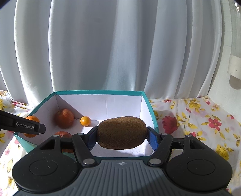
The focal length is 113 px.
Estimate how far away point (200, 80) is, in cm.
45.0
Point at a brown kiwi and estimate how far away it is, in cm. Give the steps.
Pixel: (122, 132)
Endpoints: (97, 135), (147, 131)
Apparent size = √((147 - 97)² + (135 - 131)²) = 50 px
Actual size ≈ 5.6 cm
Distance from the camera = focal length × actual size / apparent size = 113 × 5.6 / 50 = 12.7 cm
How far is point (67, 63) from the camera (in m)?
0.325
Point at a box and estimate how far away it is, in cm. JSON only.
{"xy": [125, 105], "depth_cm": 33.3}
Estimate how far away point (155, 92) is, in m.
0.452
